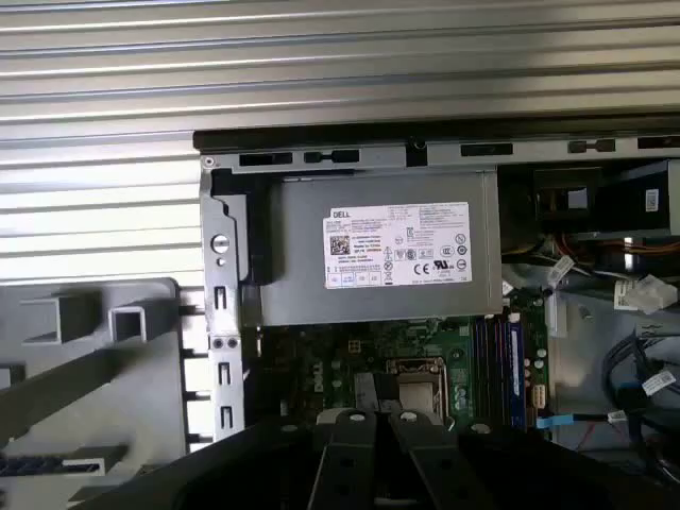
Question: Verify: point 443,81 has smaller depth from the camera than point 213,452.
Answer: no

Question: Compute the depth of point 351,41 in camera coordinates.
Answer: Judging by eye, point 351,41 is 14.6 inches from the camera.

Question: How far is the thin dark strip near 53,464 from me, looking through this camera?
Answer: The depth of the thin dark strip near 53,464 is 14.2 inches.

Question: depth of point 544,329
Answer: Looking through the camera, point 544,329 is about 14.6 inches away.

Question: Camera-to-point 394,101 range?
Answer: Looking through the camera, point 394,101 is about 14.7 inches away.

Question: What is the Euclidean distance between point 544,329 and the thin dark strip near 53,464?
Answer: The distance separating point 544,329 and the thin dark strip near 53,464 is roughly 17.6 inches.

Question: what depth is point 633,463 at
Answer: The distance between the lens and point 633,463 is 14.6 inches.

